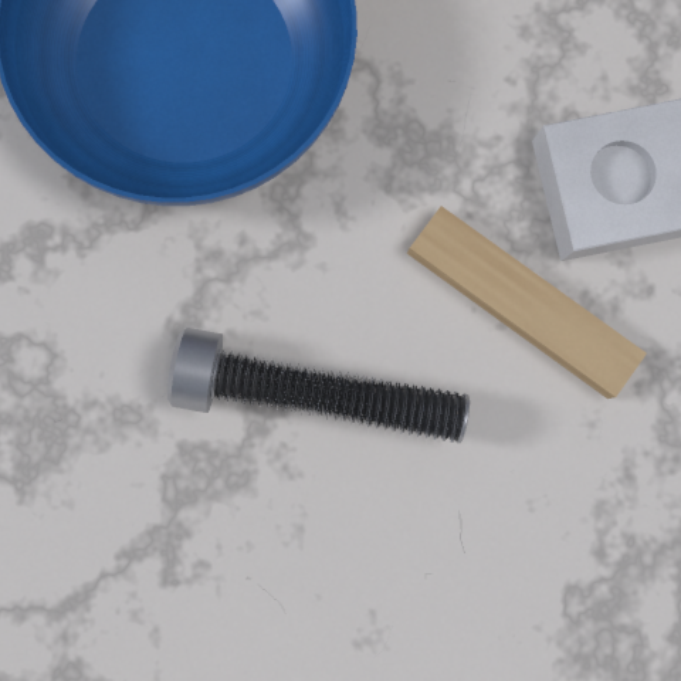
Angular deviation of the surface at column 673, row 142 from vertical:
90°
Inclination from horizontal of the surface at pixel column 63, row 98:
32°
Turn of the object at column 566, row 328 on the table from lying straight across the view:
36°
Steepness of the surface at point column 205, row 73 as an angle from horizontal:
0°
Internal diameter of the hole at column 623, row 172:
2.1 centimeters
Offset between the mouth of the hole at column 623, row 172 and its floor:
0.5 centimeters
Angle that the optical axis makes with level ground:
82°
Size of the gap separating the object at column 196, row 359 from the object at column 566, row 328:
2.8 centimeters
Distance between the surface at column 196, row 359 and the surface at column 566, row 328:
11.6 centimeters
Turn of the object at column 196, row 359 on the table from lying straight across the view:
10°
